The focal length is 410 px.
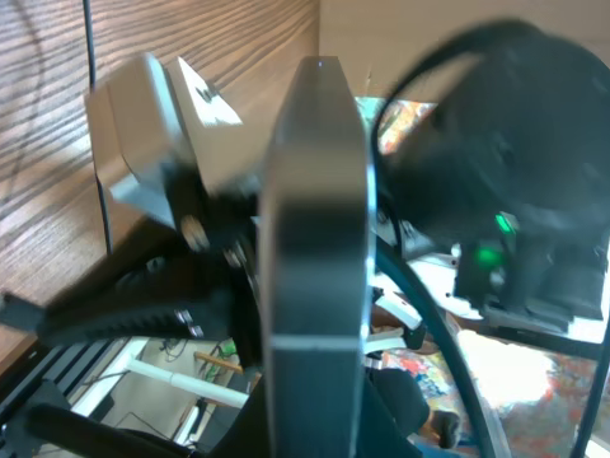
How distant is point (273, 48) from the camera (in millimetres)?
640

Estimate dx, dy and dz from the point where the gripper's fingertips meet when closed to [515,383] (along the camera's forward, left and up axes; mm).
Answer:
(2975, -1602, -1142)

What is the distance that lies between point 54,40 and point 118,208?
0.149 meters

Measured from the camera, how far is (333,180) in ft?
0.161

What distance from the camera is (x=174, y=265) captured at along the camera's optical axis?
160 mm

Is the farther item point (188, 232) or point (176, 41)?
point (176, 41)

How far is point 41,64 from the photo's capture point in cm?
28.9

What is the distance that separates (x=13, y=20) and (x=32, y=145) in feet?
0.261

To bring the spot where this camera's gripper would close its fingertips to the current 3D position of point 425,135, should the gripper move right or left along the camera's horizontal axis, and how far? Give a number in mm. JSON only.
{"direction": "right", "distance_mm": 36}

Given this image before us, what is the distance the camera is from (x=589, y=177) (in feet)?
0.347

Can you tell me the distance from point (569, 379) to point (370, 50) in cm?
310.1

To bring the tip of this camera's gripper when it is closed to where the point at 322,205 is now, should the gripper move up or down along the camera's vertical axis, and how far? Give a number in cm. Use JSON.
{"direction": "up", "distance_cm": 3.7}

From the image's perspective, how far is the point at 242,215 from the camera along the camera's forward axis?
0.390 ft

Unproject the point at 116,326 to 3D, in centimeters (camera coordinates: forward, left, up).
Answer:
(17.3, 7.8, -4.0)

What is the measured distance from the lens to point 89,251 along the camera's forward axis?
0.368 metres

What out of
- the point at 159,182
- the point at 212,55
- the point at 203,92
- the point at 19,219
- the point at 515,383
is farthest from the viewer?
the point at 515,383

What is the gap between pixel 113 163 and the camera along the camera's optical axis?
0.104 m

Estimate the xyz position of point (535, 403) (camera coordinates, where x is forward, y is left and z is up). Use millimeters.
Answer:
(3105, -1784, -1351)

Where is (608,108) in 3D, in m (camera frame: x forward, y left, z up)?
(0.109, -0.083, 0.033)

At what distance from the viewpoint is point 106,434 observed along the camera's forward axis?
0.303m

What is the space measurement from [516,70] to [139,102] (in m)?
0.103

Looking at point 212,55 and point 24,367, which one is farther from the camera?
point 212,55

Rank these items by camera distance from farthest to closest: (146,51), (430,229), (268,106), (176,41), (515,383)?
(515,383) > (268,106) > (176,41) > (146,51) > (430,229)

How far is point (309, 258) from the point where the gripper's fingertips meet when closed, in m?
0.056

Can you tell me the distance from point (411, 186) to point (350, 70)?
2.525 feet

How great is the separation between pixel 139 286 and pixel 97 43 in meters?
0.259

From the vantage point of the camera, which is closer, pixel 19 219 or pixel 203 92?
pixel 203 92
